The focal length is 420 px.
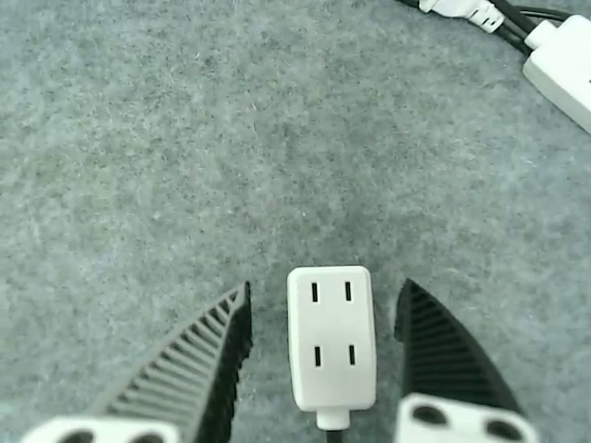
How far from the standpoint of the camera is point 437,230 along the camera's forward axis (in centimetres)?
17.9

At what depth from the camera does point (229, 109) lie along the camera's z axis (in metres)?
0.186

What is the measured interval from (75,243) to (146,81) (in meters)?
0.077

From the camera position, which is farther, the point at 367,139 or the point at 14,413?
the point at 367,139

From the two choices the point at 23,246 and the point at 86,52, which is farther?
the point at 86,52

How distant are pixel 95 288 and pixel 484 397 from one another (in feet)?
0.458

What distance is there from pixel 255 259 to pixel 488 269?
0.098 metres

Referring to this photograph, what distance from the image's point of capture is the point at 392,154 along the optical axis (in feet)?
0.612

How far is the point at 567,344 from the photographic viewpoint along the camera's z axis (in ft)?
0.562

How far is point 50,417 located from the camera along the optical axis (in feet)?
0.489

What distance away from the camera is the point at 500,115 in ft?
0.645

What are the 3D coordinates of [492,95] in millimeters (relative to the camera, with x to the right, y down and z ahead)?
(94, -60, 199)

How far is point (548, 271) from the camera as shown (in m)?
0.178

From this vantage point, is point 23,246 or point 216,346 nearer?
point 216,346

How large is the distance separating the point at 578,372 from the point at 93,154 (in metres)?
0.219

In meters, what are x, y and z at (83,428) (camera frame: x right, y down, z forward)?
(-0.037, 0.036, 0.072)

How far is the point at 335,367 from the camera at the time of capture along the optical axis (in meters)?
0.144
